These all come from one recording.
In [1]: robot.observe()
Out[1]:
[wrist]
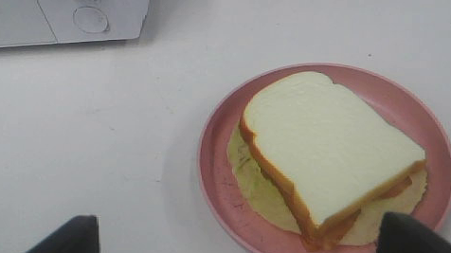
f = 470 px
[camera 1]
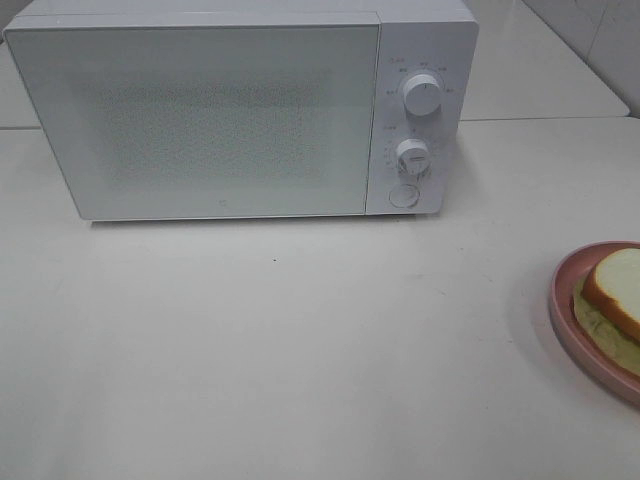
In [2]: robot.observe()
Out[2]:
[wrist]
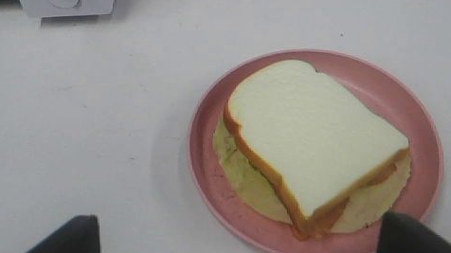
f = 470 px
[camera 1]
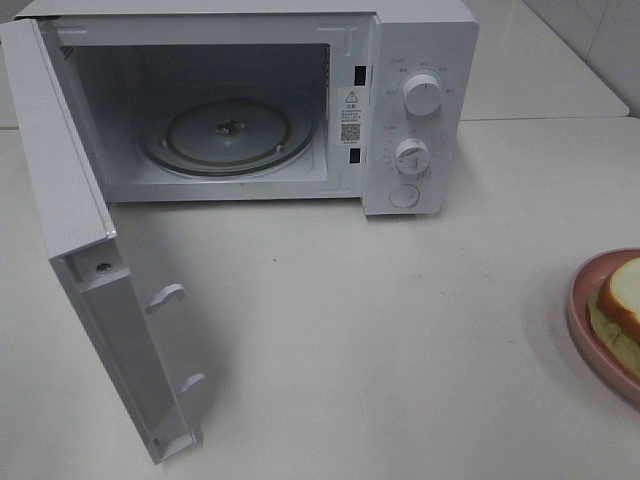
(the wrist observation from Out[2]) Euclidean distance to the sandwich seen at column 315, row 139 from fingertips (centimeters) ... 25.7
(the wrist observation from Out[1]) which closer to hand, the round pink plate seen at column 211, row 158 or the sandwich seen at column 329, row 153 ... sandwich
